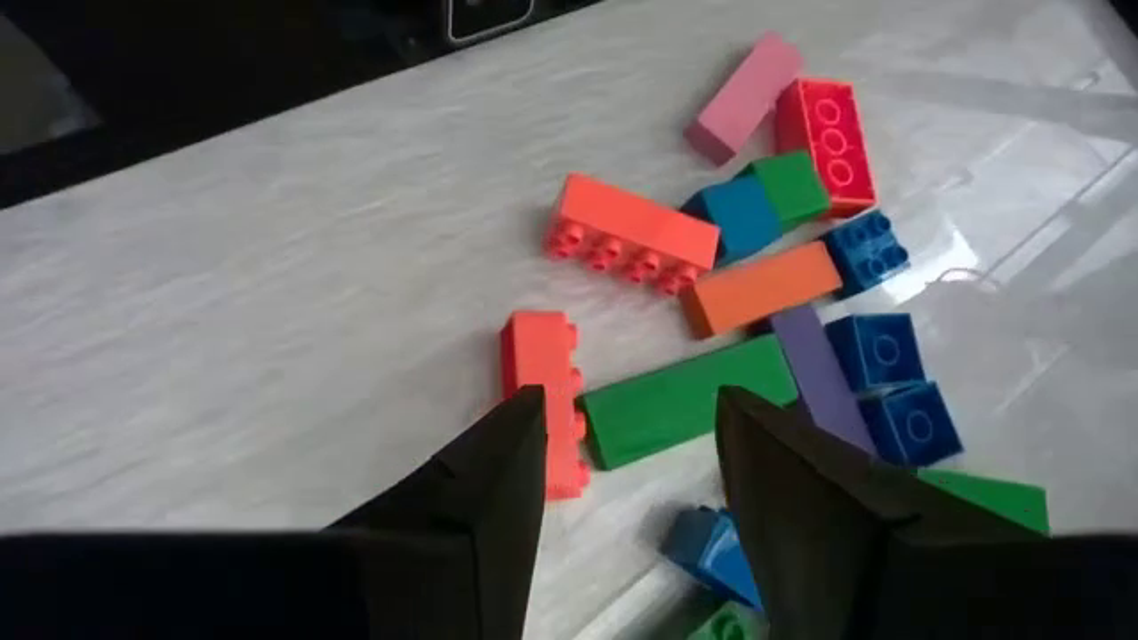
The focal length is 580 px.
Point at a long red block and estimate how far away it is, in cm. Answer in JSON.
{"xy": [815, 114], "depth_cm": 28.1}
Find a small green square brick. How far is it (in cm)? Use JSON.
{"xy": [785, 171], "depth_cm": 25.1}
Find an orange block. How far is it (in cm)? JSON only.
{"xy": [749, 292], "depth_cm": 24.9}
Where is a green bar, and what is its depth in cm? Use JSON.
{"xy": [649, 411], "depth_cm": 22.3}
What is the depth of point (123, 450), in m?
0.189
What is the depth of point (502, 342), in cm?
22.1
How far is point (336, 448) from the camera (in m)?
0.206
